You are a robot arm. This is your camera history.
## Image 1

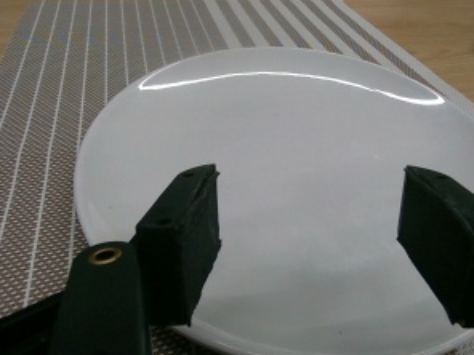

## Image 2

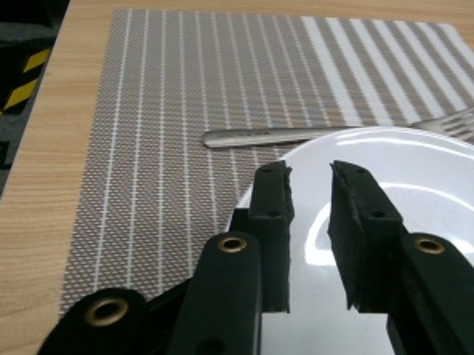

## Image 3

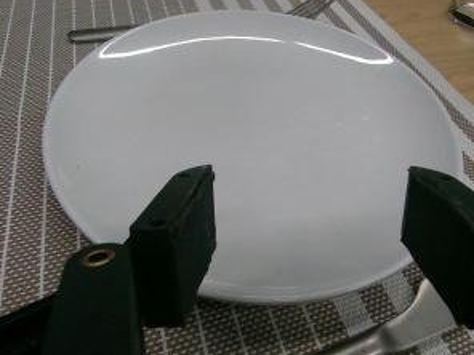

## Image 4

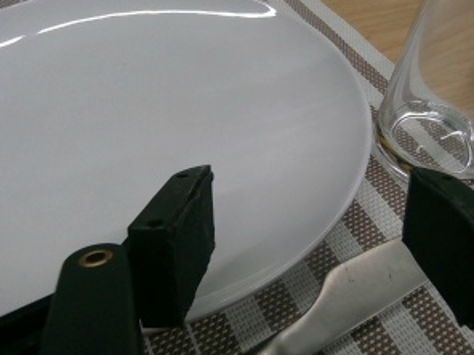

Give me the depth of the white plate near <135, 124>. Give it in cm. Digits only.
16.4

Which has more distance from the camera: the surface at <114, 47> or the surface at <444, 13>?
surface at <114, 47>

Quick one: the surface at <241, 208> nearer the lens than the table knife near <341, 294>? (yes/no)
No

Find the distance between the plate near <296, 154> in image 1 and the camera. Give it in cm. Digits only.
17.7

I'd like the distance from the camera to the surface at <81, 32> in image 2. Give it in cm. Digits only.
25.8

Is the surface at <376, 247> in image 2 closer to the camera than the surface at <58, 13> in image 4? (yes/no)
Yes

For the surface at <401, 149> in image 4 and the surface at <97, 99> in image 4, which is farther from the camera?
surface at <97, 99> in image 4

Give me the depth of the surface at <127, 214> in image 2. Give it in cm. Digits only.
17.2

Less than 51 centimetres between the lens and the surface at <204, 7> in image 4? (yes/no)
Yes

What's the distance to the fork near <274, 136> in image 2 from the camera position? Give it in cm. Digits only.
20.4

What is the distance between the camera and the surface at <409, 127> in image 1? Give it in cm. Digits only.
19.2

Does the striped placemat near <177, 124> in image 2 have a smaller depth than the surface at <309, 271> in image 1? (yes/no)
No

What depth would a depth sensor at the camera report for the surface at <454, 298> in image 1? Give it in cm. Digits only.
6.9

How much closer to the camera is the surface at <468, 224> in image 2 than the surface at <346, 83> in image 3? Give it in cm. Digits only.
4.1

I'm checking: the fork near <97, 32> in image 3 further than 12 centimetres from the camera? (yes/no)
Yes

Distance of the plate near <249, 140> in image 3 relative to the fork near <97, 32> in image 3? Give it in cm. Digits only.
13.9

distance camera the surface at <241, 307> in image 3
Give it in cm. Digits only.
13.1

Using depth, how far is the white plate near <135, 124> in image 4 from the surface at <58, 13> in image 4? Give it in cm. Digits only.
9.0

